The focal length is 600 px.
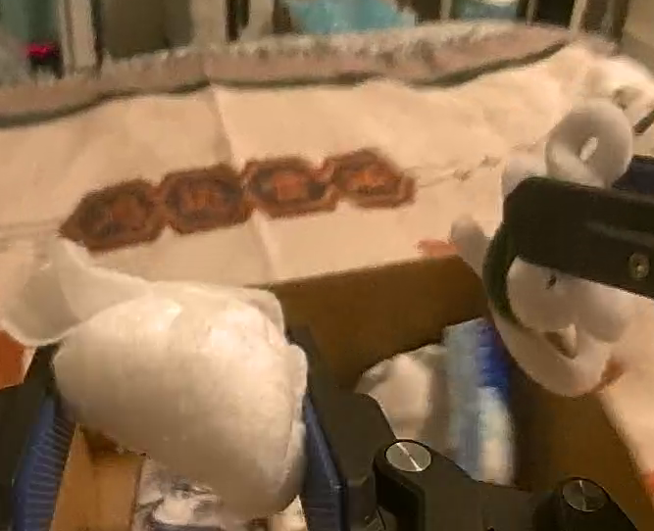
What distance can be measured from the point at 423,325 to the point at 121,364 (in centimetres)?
22.3

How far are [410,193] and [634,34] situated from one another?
2401 mm

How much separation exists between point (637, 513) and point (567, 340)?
0.325 feet

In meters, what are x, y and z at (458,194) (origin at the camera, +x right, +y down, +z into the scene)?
(0.103, -0.052, 0.461)

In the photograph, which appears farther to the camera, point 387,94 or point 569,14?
point 569,14

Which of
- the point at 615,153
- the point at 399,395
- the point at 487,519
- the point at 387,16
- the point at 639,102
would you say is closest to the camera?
the point at 487,519

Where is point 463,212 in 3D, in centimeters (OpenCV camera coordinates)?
(10.4, -3.8, 44.9)

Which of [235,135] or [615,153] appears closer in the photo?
[615,153]

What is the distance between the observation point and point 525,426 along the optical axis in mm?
272

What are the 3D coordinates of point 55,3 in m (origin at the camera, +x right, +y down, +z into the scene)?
(-0.902, -0.897, 1.776)

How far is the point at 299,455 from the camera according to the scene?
9.2cm

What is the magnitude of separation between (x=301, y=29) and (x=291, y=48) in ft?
3.489

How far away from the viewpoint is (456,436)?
24.1cm

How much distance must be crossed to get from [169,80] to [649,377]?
0.464 m

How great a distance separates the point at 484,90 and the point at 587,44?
21.7cm

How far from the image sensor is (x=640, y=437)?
32.3 centimetres

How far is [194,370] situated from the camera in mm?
90

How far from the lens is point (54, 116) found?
0.477m

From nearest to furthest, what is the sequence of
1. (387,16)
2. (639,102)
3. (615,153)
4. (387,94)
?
(615,153) → (639,102) → (387,94) → (387,16)

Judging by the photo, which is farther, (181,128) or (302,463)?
(181,128)

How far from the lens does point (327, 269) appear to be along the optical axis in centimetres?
39.0

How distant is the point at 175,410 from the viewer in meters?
0.088

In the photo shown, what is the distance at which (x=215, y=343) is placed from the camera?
0.093 m
